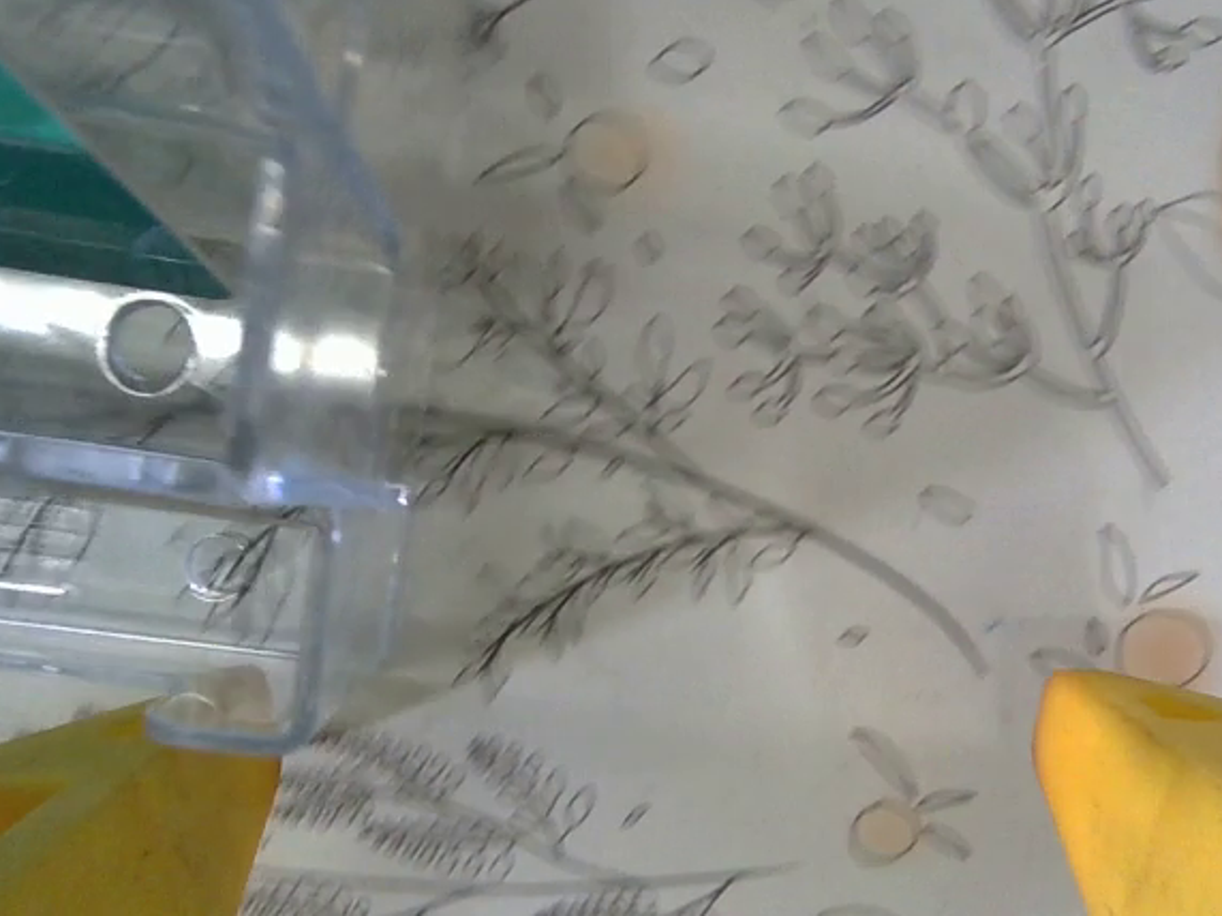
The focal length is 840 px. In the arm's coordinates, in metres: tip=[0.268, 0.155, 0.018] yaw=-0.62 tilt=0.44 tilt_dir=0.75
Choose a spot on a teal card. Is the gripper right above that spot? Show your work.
Teal card: pixel (43, 178)
Going straight down, the gripper lands at: (653, 699)
Offset right in the image ≈ -0.064 m
Offset up in the image ≈ 0.061 m
Image right, in the arm's axes = (cos(yaw), sin(yaw)) = (cos(-0.62), sin(-0.62)) = (0.814, -0.581)
Image up, in the arm's axes = (-sin(yaw), cos(yaw)) = (0.581, 0.814)
Move = offset right * image right + offset up * image up = -0.064 * (0.814, -0.581) + 0.061 * (0.581, 0.814) = (-0.017, 0.087) m
Goal = tip + move = (0.268, 0.155) + (-0.017, 0.087) = (0.251, 0.242) m
Length of the move = sqrt((-0.017)^2 + 0.087^2) = 0.089 m
Lined up (within 0.02 m)? 0.089 >= 0.02, so no
